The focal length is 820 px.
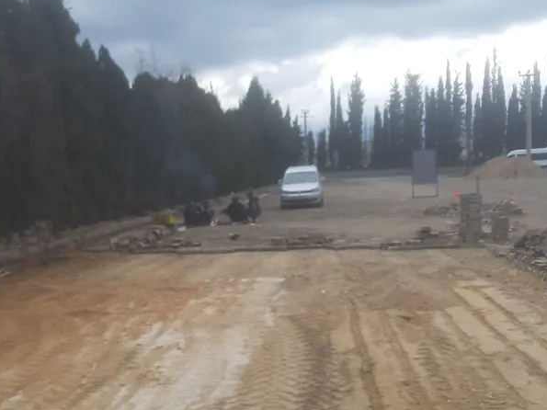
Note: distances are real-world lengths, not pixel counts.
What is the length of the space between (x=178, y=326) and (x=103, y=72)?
1832cm

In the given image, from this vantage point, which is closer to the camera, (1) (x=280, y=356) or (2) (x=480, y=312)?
(1) (x=280, y=356)

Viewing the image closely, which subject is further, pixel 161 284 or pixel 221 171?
pixel 221 171

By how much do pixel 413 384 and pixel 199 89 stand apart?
117 ft

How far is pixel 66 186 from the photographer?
23.0 m

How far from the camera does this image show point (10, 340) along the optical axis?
33.0ft

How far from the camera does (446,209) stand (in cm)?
3113

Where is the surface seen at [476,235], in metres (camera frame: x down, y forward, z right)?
(0.74, 19.75, 4.74)

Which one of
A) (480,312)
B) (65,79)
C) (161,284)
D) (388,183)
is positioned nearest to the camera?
(480,312)

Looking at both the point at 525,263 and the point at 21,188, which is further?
the point at 21,188

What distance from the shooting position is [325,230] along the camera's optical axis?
82.4 ft

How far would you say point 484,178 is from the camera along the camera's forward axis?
62103 mm

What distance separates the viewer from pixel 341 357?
8.97 metres

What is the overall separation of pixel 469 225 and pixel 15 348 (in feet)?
42.3

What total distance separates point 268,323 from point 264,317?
394 mm

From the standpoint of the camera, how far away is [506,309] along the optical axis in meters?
11.5

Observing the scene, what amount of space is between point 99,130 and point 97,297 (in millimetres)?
13358

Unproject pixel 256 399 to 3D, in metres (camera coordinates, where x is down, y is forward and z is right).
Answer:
(1.75, 7.35, -0.15)

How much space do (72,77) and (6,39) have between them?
3.23 metres

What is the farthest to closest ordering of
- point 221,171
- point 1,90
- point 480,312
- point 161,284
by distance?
point 221,171, point 1,90, point 161,284, point 480,312

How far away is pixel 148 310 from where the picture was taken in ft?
39.7

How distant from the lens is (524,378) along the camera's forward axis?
796cm

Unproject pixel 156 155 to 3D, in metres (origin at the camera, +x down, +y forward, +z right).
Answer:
(-1.96, 32.65, -4.65)
